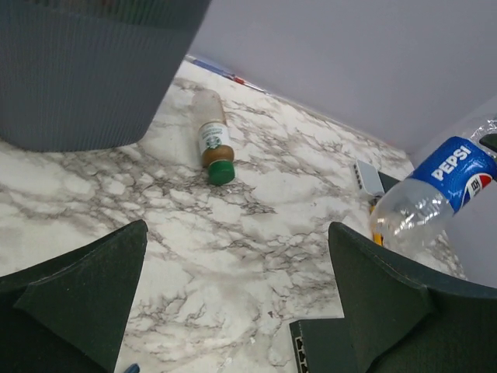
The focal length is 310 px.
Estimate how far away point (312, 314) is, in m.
0.447
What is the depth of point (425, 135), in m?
0.925
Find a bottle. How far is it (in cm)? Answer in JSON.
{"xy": [216, 151], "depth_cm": 46.4}
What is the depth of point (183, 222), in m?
0.421
